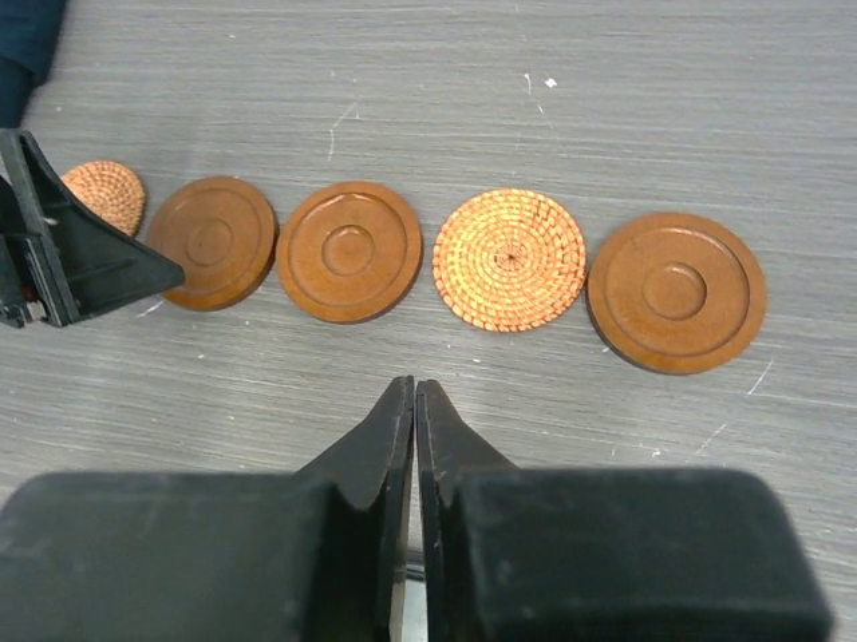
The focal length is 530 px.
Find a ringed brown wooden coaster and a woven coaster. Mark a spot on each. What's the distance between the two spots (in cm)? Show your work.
Ringed brown wooden coaster: at (676, 294), depth ≈ 34.0 cm
Woven coaster: at (510, 250), depth ≈ 36.8 cm
Gap across the image ≈ 10.9 cm
Depth gap = 36.8 − 34.0 = 2.8 cm
Straight-line distance = √(gap across the image² + depth gap²) = √(10.9² + 2.8²) = 11.3 cm
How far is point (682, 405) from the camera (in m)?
0.330
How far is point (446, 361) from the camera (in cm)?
36.1
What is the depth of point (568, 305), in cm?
35.2
